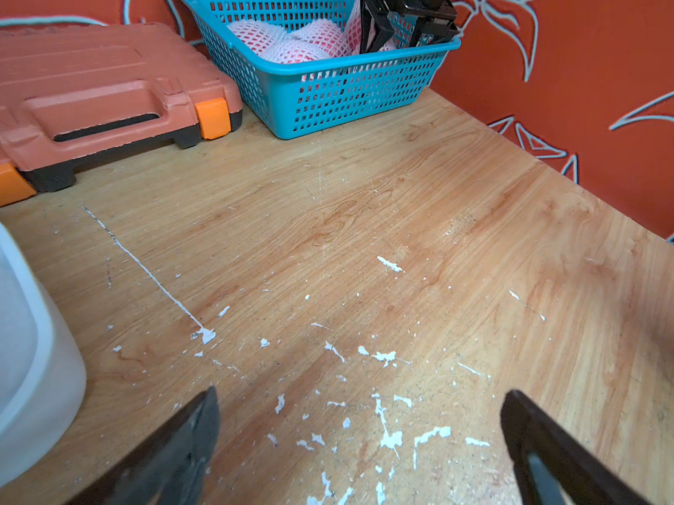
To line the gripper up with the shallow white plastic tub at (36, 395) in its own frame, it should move 153 millimetres left and 31 millimetres down.
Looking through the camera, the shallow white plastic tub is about 133 millimetres away.
